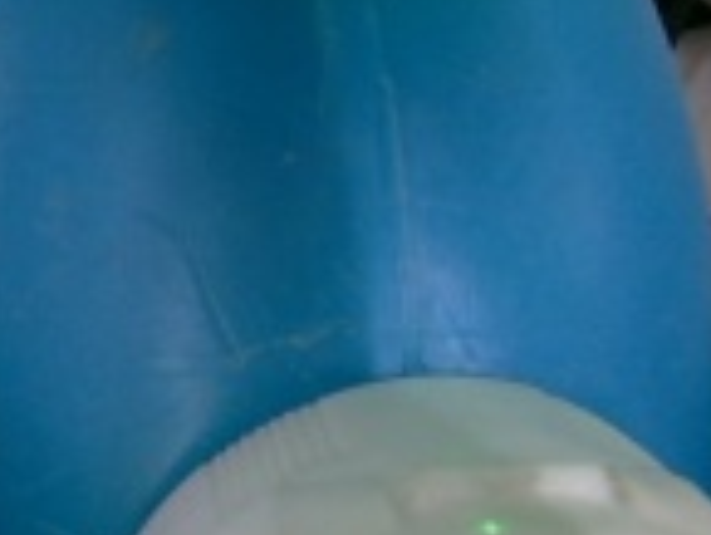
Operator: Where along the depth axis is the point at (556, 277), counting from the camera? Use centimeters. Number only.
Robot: 7.5
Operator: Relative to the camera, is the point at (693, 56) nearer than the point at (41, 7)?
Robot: no
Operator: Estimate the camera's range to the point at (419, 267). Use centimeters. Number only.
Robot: 7.0
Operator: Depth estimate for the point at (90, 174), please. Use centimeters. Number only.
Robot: 7.1
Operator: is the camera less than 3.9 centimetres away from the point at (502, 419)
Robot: no
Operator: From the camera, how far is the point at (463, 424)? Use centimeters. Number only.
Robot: 6.4
